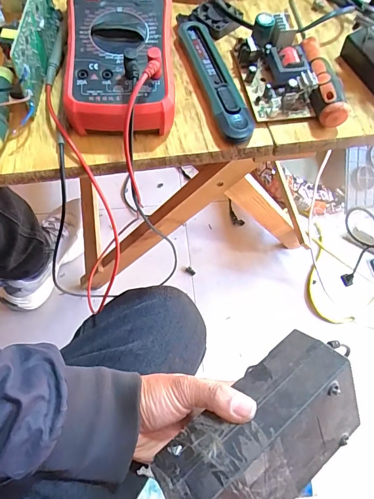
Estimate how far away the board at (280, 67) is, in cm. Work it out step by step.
Opposite edges: (258, 14), (294, 120)
True size across the view ~ 10.0 cm
Apparent size = sqrt((294 - 258)**2 + (120 - 14)**2) = 112 px
Focal length ~ 360 px
Depth = focal length * true size / apparent size = 360 * 10.0 / 112 = 32.1 cm
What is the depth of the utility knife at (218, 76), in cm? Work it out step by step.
Opposite edges: (183, 21), (244, 143)
True size across the view ~ 12.4 cm
Apparent size = sqrt((244 - 183)**2 + (143 - 21)**2) = 136 px
Depth = focal length * true size / apparent size = 360 * 12.4 / 136 = 32.8 cm
